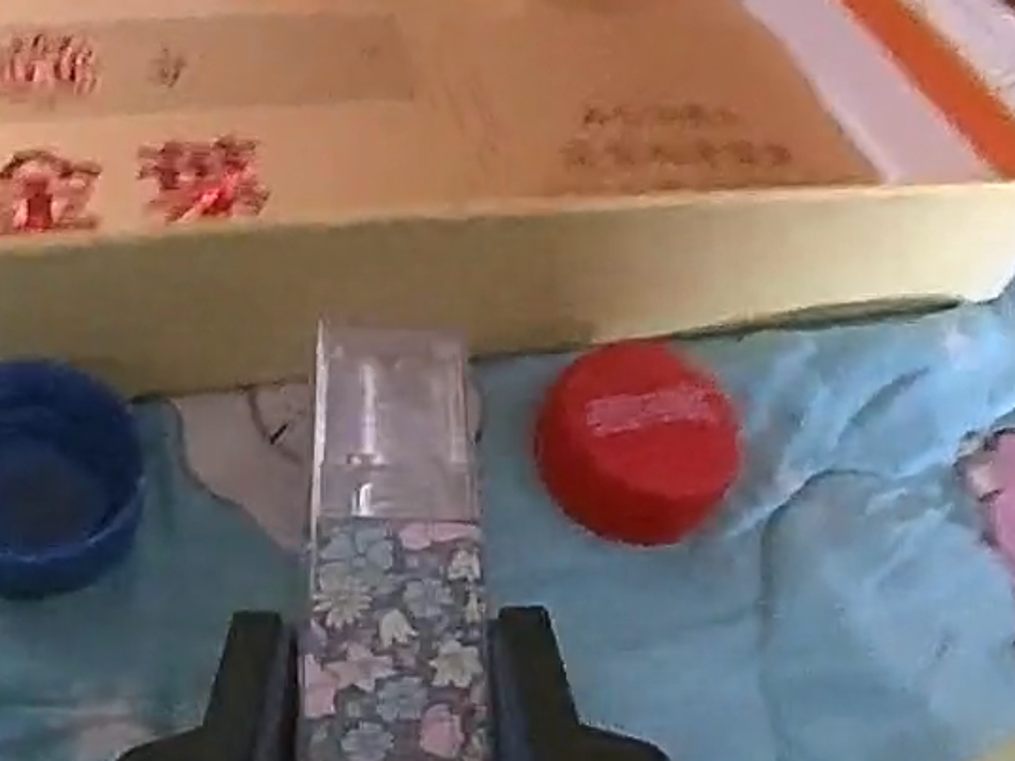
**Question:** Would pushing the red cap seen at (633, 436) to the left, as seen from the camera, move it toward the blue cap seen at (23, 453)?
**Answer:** Yes.

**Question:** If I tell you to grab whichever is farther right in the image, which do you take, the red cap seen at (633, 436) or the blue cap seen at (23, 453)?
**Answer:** The red cap.

